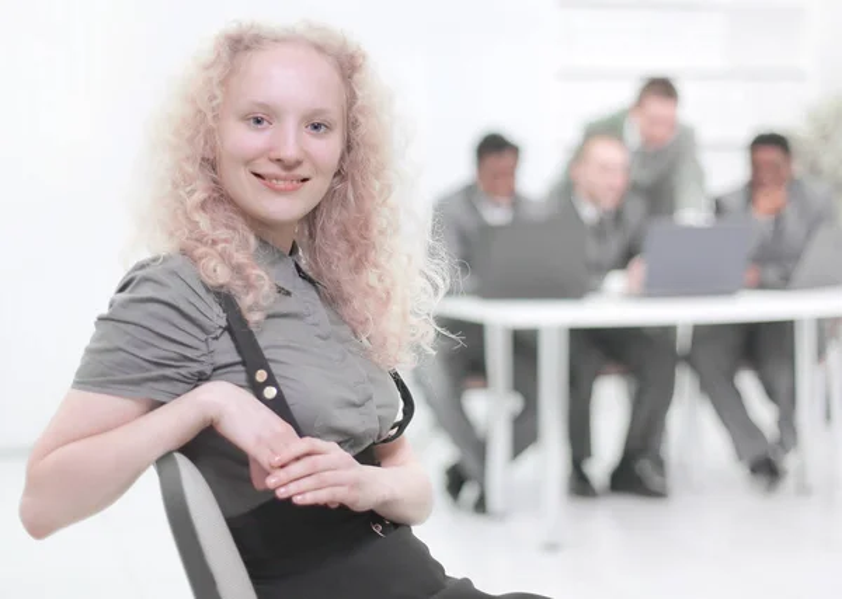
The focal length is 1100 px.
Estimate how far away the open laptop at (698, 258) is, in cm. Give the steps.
Opposite edges: (643, 254), (749, 254)
Actual size ~ 32.5 cm
Apparent size = 749 - 643 = 106 px
Distance = focal length * actual size / apparent size = 1100 * 32.5 / 106 = 337.3 cm
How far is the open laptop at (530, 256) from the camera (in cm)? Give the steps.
Opposite edges: (474, 256), (587, 256)
Actual size ~ 32.7 cm
Apparent size = 587 - 474 = 113 px
Distance = focal length * actual size / apparent size = 1100 * 32.7 / 113 = 318.3 cm
